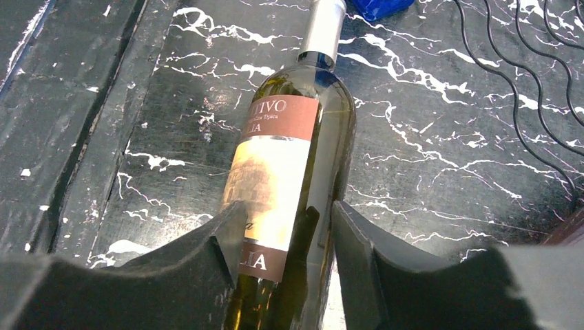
Input: Would point (284, 94) be more than 4.4 in from the camera in this shot? True or false?
Output: True
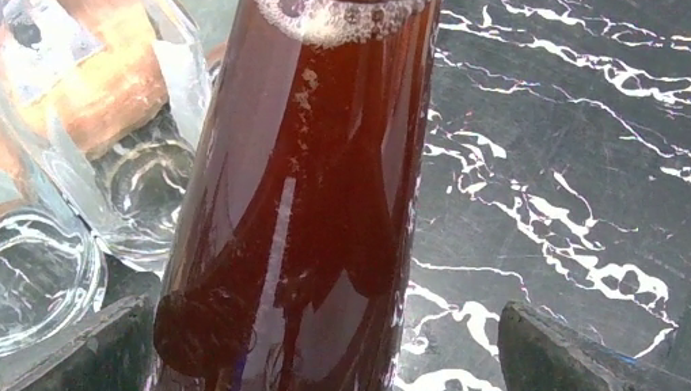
Input: Would point (517, 205) be more than 7 in from the camera in this shot? True or false?
Output: True
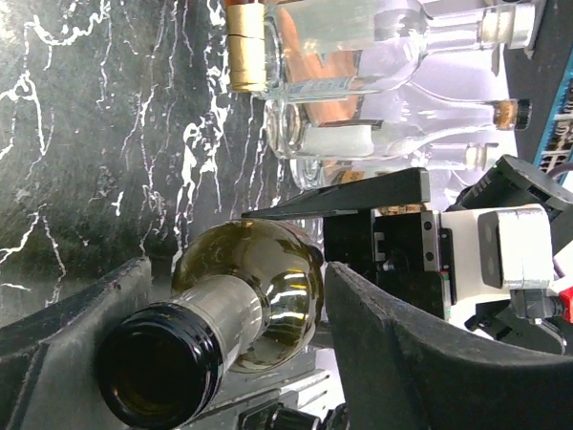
Input: Would point (68, 333) be more than 5 in from the camera in this shot? True or false?
Output: False
